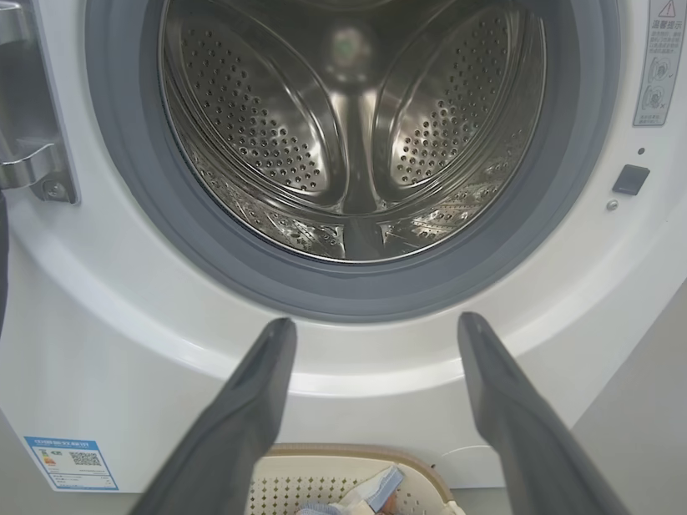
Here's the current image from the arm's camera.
<question>What's the range from the camera to the blue label seen at (72,464)?
a: 0.433 metres
b: 0.230 metres
c: 0.817 metres</question>
<answer>a</answer>
<question>What's the depth to pixel (133,301)?
a: 0.334 metres
b: 0.076 metres
c: 0.036 metres
d: 0.159 metres</question>
<answer>a</answer>
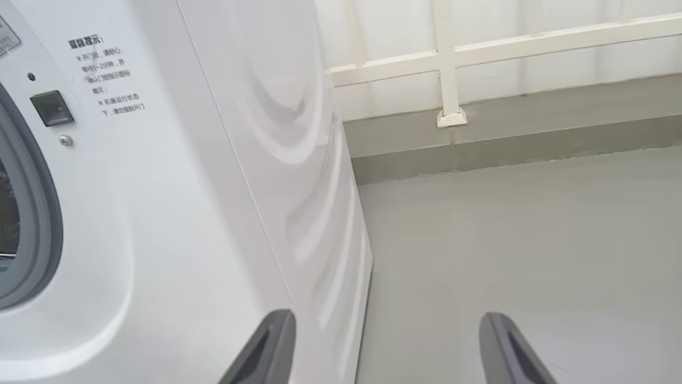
<question>What's the range from the camera to pixel (150,354)?
a: 0.811 metres
b: 0.428 metres</question>
<answer>b</answer>
<question>What's the depth to the white railing seen at (621,27)?
a: 2.133 metres
b: 4.486 metres
c: 1.014 metres
d: 0.482 metres</question>
<answer>c</answer>
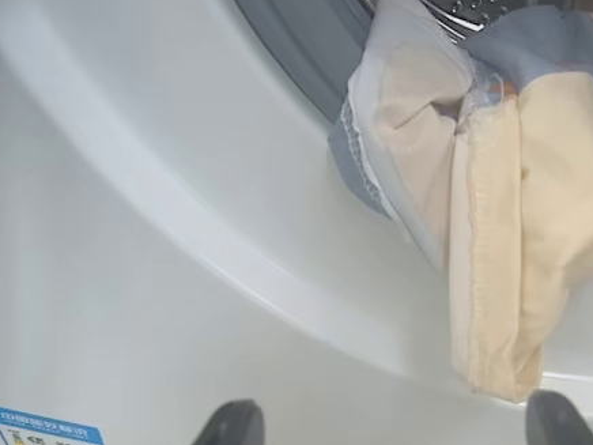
<question>What's the range from the camera to pixel (297,124)?
a: 0.121 metres
b: 0.175 metres
c: 0.253 metres</question>
<answer>c</answer>
<question>What's the depth to pixel (124,110)?
a: 0.129 metres
b: 0.262 metres</question>
<answer>b</answer>
